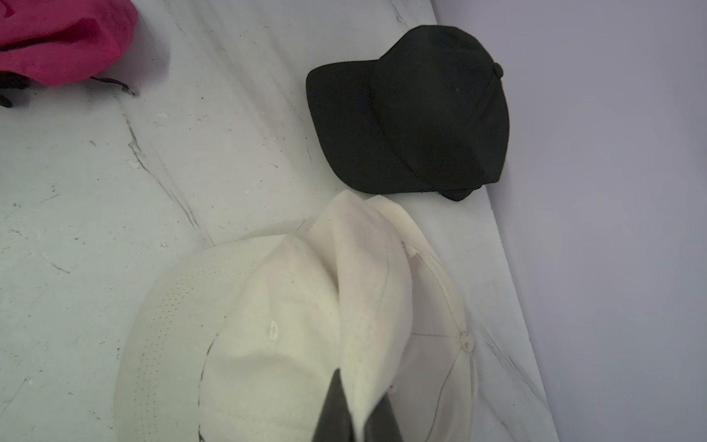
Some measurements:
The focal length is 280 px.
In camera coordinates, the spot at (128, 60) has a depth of 28 cm.
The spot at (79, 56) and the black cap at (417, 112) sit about 30 cm from each other.
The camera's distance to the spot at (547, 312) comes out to 37 cm.
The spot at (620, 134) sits 30 cm from the camera.
